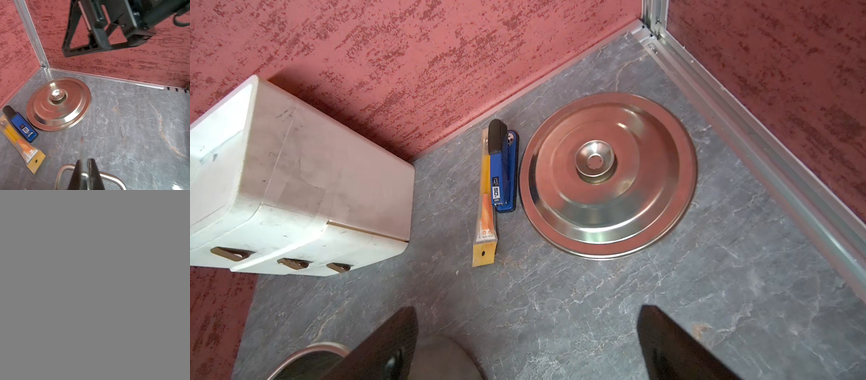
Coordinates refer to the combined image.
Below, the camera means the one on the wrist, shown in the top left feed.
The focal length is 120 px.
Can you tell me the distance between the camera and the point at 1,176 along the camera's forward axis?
0.311 m

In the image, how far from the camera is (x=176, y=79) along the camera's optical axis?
0.536m

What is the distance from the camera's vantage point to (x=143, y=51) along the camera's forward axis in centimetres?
49.5

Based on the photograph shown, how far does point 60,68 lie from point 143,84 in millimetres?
457

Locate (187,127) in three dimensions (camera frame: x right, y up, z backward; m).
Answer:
(0.280, -0.093, -0.385)

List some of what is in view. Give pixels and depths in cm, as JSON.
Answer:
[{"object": "thin handle", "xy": [82, 150], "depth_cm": 35.1}, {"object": "orange stick", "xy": [20, 144], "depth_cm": 35.1}, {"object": "lid", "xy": [73, 106], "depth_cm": 44.4}]

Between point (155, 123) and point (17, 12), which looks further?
point (17, 12)

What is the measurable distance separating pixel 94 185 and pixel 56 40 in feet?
2.053

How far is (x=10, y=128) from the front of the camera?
39.2cm

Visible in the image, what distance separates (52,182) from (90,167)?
0.980ft

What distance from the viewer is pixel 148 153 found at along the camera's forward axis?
340 millimetres

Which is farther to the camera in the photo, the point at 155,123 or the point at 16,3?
the point at 16,3

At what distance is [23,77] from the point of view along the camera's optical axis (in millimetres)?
589

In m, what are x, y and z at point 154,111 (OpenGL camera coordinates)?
(0.203, -0.055, -0.427)

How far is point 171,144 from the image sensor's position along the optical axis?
1.160 ft

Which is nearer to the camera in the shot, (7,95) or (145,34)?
(145,34)

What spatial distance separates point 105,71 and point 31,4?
426mm

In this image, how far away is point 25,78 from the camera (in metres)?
0.593
